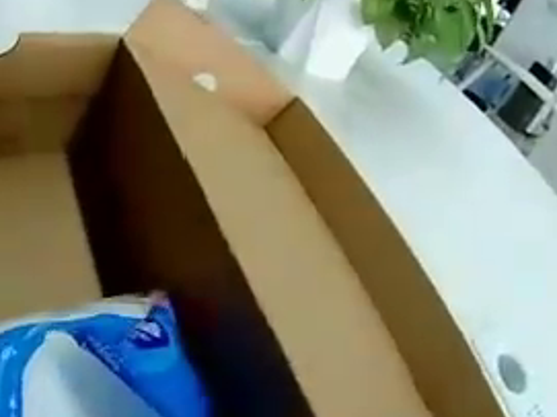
1. What is the depth value of the spot at (x=266, y=60)? In cm, please. Tell me briefly.
Around 53.5 cm.
2. Say the depth of the spot at (x=305, y=342). In cm, please. Answer in a sentence.
Its depth is about 14.0 cm.
3. Taking the spot at (x=173, y=212) as the reference, how far behind it is the spot at (x=410, y=323) in depth? In cm, please. Tell me briefly.
Close to 7.8 cm.
4. Please report the distance between the lens and the spot at (x=9, y=196). In cm, please. Answer in a sentence.
That's 22.1 cm.
5. If you stretched a string from the spot at (x=266, y=60) straight to the spot at (x=9, y=196), how long would it be? In cm, please. Tell me briefly.
Around 39.0 cm.
6. Is the separation between the spot at (x=481, y=229) and the camera under 90 cm?
yes
